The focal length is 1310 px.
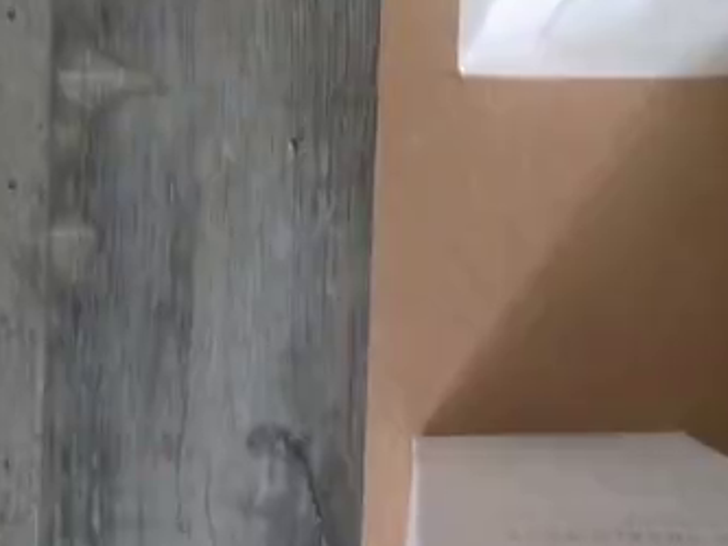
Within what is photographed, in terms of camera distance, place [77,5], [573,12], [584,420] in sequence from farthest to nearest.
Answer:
[77,5], [584,420], [573,12]

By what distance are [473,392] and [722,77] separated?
0.10 meters

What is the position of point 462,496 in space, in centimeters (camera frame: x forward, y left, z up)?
(22.0, -1.6, -3.7)

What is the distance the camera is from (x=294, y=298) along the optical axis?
0.39m

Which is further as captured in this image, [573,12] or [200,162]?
[200,162]

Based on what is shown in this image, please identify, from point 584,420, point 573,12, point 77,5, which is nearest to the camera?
point 573,12

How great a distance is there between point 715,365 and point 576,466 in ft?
0.24

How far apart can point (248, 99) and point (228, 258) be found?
0.05 meters

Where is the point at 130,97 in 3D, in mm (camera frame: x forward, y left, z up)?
(383, 67, 51)

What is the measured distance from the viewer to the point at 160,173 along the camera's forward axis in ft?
1.26

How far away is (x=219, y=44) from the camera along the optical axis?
38.4cm

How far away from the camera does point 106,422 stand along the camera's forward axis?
0.38 metres

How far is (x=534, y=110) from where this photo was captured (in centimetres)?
31.3

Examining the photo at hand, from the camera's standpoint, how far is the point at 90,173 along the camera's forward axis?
15.10 inches

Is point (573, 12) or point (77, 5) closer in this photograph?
point (573, 12)

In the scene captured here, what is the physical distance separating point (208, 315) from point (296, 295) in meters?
0.03

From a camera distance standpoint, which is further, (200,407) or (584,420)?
(200,407)

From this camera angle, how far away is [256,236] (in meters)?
0.38

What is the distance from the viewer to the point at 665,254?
312 millimetres

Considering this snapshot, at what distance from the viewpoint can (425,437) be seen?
0.31m

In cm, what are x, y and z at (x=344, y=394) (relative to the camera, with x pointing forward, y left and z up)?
(38.5, 0.6, -3.5)

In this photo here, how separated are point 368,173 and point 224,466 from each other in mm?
94

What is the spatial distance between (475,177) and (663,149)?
4.6 cm
